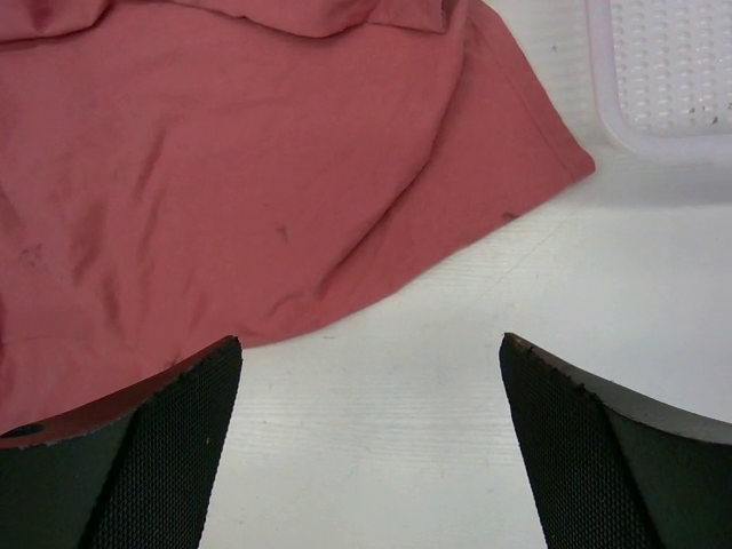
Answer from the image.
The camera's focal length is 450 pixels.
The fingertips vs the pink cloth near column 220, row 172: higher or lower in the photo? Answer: lower
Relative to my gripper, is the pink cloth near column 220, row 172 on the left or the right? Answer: left
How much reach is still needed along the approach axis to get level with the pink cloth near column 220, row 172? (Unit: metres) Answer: 0.24
